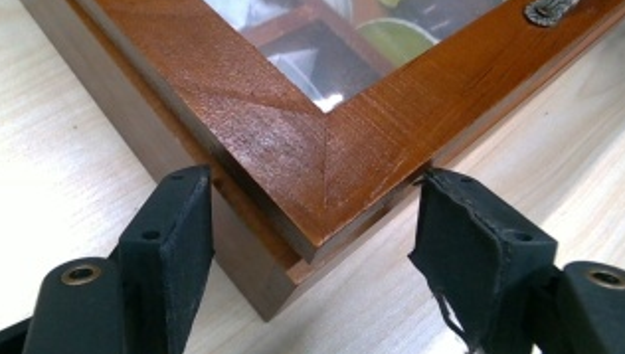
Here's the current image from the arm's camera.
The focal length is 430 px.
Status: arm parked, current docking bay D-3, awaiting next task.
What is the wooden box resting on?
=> A pale wood-grain surface
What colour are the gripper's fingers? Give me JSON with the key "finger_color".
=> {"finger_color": "black"}
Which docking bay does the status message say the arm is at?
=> The arm is at docking bay D-3.
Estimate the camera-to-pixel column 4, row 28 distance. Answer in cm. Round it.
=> 17 centimeters
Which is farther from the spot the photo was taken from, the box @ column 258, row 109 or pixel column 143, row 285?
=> the box @ column 258, row 109
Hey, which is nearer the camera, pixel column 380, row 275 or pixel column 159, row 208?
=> pixel column 159, row 208
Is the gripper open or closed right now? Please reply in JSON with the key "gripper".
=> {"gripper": "open"}
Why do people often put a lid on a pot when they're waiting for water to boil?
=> A lid traps the heat, so the water boils faster.
